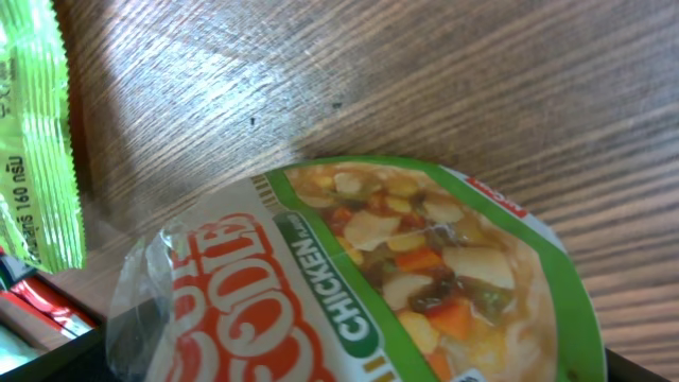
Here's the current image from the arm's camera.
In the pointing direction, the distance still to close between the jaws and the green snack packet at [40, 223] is 0.04 meters.
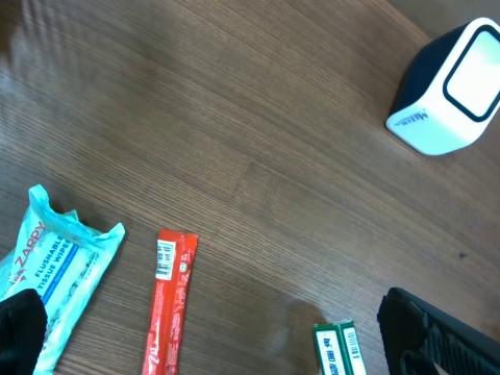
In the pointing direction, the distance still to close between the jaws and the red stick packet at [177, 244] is 0.17 meters.
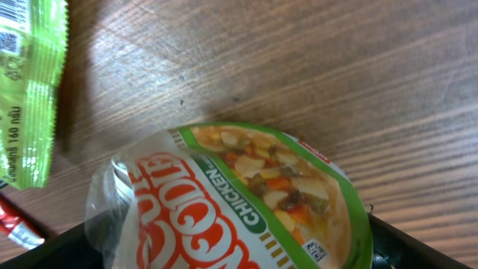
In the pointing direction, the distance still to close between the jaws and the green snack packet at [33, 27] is 0.05 meters.
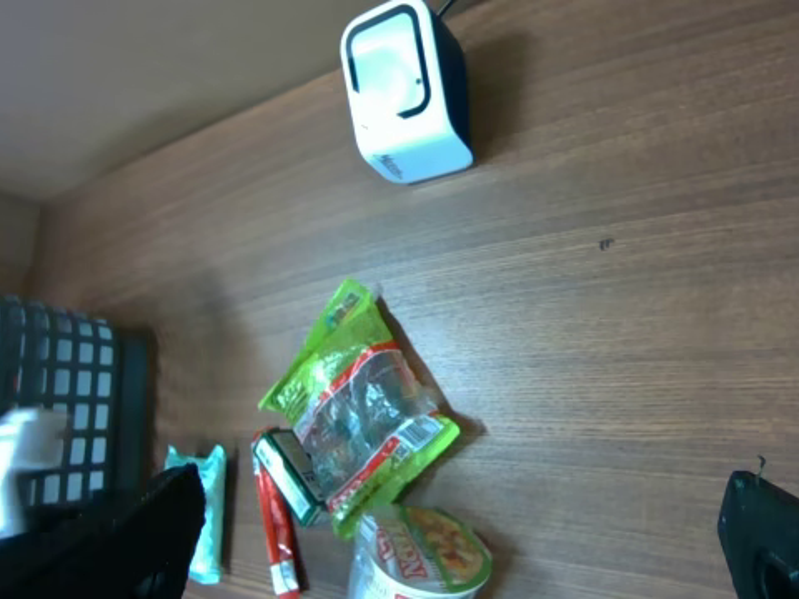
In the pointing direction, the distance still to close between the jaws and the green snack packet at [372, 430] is 0.27 meters.
